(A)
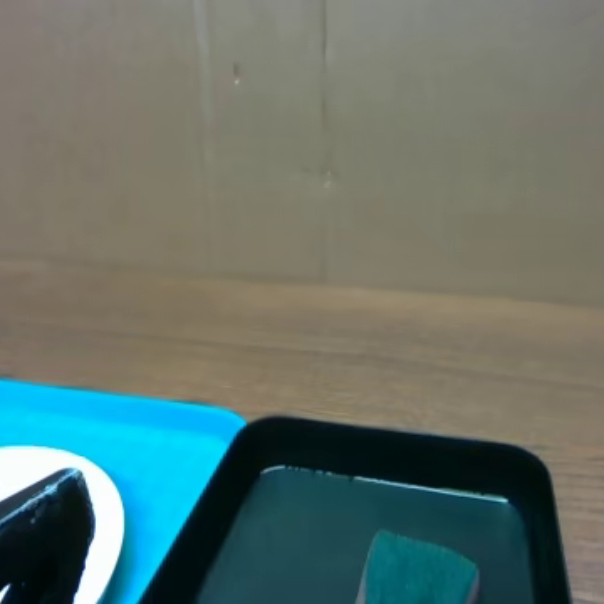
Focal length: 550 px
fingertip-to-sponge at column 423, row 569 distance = 197 mm
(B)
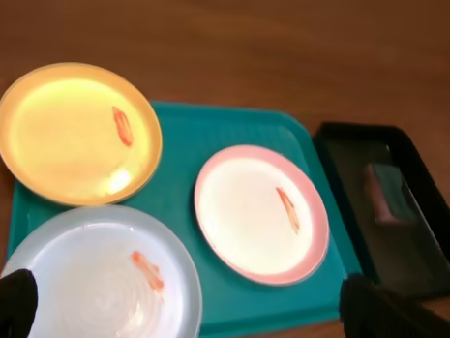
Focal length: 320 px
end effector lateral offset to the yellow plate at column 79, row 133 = 133 mm to the left
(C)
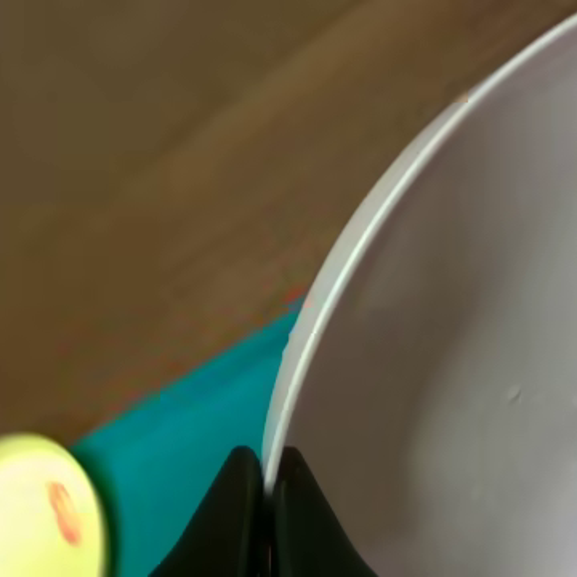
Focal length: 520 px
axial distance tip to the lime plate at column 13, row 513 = 234 mm
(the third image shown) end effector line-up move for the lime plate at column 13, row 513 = 210 mm to the left, then 286 mm down
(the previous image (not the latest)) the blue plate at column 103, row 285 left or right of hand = Left
